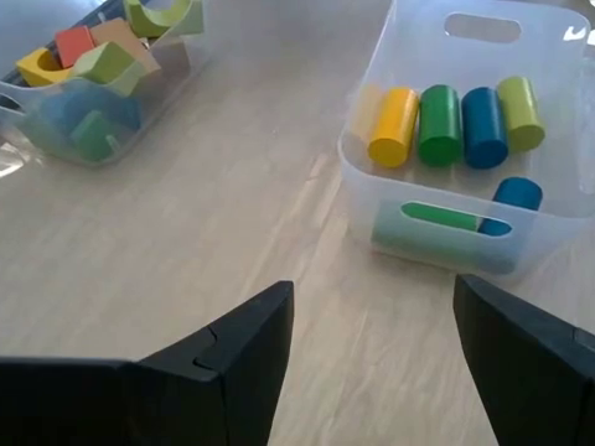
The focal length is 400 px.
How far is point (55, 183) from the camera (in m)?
0.307
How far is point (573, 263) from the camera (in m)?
0.261
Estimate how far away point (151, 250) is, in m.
0.272
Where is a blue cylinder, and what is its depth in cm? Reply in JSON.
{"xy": [482, 124], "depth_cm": 28.8}
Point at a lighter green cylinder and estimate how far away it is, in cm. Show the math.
Position in the image: (520, 110)
Opposite edges: (505, 116), (536, 110)
Apparent span = sqrt((536 - 505)^2 + (116 - 110)^2) = 32 px
Physical span: about 2.2 cm
Distance = focal length * physical span / apparent span = 400 * 2.2 / 32 = 27.5 cm
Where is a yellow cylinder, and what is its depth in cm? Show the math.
Position in the image: (392, 124)
Opposite edges: (376, 122), (413, 132)
Apparent span = sqrt((413 - 376)^2 + (132 - 122)^2) = 38 px
Physical span: about 2.8 cm
Distance = focal length * physical span / apparent span = 400 * 2.8 / 38 = 29.5 cm
